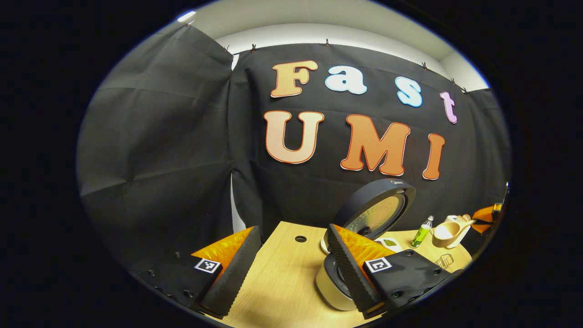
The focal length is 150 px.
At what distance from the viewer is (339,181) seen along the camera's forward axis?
71.2cm

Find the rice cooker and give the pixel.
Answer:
[329, 288]

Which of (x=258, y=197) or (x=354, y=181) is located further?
(x=258, y=197)

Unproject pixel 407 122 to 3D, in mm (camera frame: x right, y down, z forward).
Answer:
(599, -265, 553)

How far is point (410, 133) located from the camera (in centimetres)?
55.6

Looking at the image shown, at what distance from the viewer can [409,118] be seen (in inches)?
21.44

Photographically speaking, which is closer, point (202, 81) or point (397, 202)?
point (397, 202)

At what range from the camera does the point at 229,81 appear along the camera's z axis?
2.584 ft

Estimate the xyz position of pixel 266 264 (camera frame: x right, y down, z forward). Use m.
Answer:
(-0.100, 0.413, 0.422)

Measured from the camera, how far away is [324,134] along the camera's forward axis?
700 millimetres

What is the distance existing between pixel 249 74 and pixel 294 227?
113.9 centimetres

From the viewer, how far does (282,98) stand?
2.429ft

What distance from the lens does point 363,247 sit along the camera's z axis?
0.092 meters

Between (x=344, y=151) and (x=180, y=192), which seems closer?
(x=180, y=192)

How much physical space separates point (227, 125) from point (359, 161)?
805mm

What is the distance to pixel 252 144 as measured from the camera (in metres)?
0.892

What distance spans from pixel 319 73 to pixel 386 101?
411 mm

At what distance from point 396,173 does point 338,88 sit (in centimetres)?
59.1

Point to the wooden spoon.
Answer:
(448,232)
